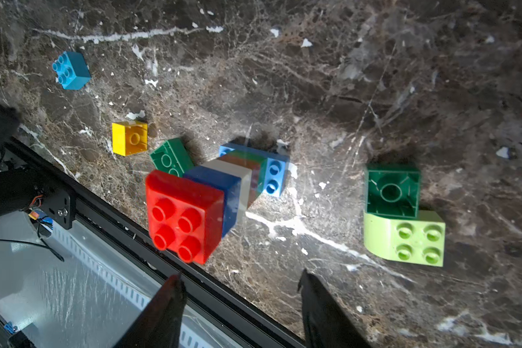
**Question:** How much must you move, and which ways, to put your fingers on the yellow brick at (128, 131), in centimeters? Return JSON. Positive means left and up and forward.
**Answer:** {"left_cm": 12.5, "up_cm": 0.2, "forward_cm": 16.6}

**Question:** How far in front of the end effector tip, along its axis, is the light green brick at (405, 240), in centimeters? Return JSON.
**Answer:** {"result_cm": 5.7}

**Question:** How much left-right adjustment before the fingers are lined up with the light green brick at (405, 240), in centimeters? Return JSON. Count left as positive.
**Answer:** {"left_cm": -12.0}

